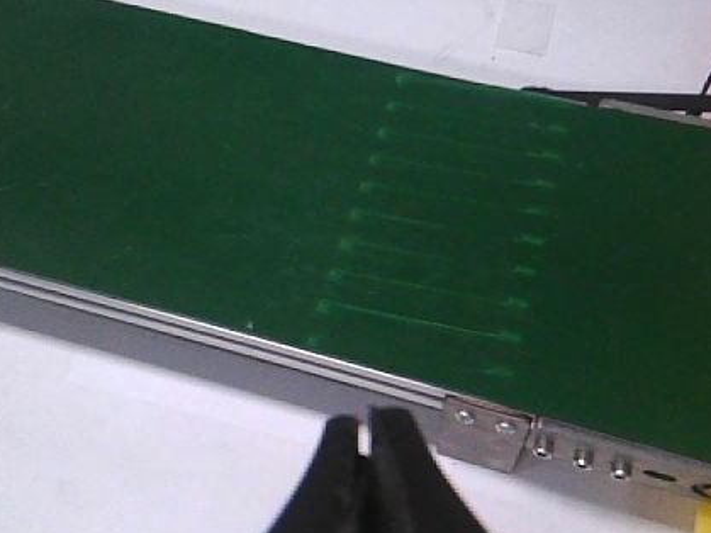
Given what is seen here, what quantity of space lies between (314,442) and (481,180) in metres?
0.14

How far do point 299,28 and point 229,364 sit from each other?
214 millimetres

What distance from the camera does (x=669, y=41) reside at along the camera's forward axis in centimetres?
48.1

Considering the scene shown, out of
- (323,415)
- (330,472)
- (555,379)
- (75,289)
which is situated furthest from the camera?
(323,415)

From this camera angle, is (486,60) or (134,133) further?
(486,60)

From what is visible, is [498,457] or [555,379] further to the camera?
[498,457]

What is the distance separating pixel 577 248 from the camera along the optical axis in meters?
0.34

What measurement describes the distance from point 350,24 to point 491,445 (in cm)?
27.3

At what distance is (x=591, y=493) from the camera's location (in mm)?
364

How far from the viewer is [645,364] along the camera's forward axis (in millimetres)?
316

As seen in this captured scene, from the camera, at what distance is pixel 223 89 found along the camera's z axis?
15.06 inches

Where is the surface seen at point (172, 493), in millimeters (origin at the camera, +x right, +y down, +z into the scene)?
(-80, 99, 369)

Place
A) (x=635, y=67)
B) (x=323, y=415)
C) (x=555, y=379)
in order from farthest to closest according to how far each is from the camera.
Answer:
(x=635, y=67) → (x=323, y=415) → (x=555, y=379)

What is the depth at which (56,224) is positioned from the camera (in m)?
0.35

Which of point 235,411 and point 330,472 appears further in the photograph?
point 235,411

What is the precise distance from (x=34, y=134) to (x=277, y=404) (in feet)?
0.53

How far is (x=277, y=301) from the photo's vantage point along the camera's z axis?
33.2 cm

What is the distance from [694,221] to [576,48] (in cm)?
17.5

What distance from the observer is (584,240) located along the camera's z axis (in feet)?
1.12

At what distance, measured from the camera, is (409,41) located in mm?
488

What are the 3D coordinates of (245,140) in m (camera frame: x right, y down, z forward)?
(-0.049, -0.056, 0.369)

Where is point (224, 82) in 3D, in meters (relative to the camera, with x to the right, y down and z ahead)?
(-0.060, -0.085, 0.385)

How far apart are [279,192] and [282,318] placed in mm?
59
